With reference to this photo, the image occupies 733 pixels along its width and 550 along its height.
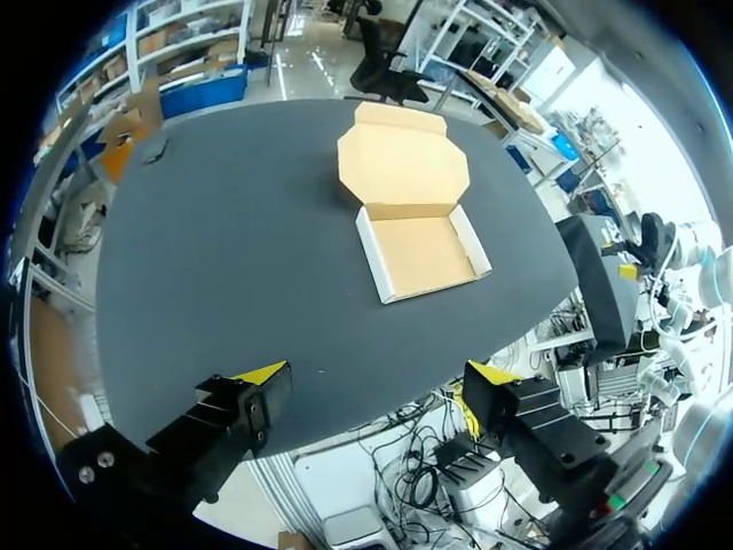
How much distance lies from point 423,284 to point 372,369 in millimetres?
155

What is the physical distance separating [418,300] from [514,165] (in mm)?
713

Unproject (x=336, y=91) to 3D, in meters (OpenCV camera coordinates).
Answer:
(-0.406, -1.907, 1.807)

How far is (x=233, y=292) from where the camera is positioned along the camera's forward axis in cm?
28.4

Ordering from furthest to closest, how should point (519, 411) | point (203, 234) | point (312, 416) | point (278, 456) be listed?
point (278, 456), point (203, 234), point (312, 416), point (519, 411)

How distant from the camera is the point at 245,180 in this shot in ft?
1.137

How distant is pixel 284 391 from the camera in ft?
0.319

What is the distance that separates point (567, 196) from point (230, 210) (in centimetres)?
430.7

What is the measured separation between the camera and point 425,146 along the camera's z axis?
1.237 ft

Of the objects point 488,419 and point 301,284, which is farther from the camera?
point 301,284

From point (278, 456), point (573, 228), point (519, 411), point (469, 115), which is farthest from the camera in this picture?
point (469, 115)

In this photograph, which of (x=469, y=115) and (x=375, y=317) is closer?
(x=375, y=317)

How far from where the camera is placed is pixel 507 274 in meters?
0.461

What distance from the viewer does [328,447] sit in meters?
0.800

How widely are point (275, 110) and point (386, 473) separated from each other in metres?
1.310

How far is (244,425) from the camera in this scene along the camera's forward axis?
63 mm

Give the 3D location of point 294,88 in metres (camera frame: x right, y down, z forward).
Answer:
(-0.790, -1.870, 1.656)

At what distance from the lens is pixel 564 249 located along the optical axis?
617 millimetres

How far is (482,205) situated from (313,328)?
467 millimetres

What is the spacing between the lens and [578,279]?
0.896 meters

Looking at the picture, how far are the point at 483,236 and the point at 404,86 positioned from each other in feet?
4.953

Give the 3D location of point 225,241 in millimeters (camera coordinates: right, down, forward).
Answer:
(-225, -62, 303)

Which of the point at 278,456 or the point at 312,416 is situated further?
the point at 278,456
